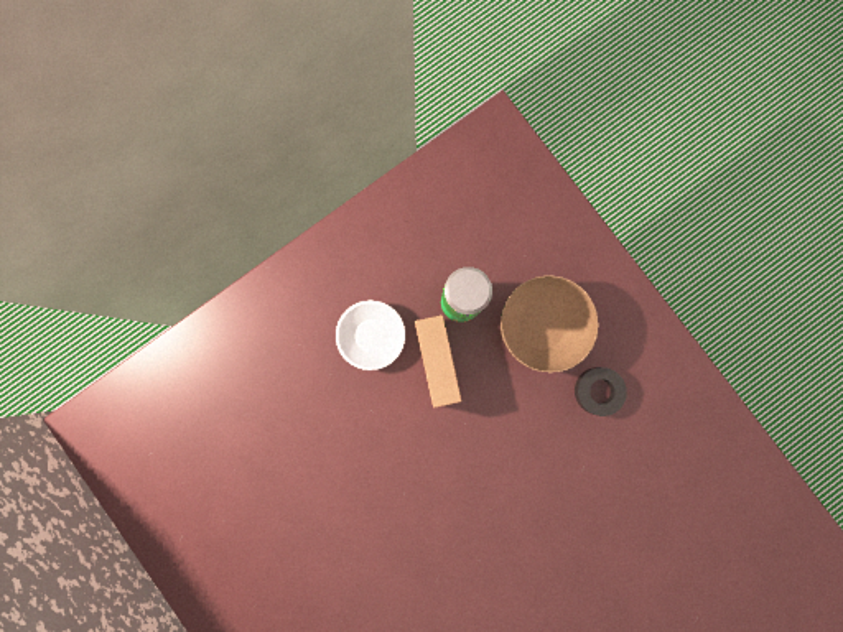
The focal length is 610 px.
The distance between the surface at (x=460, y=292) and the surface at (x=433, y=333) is 0.09 m.
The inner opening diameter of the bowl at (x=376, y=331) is 0.08 m.
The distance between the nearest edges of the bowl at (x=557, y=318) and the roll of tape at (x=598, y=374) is 0.03 m.
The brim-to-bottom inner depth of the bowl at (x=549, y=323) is 0.05 m.
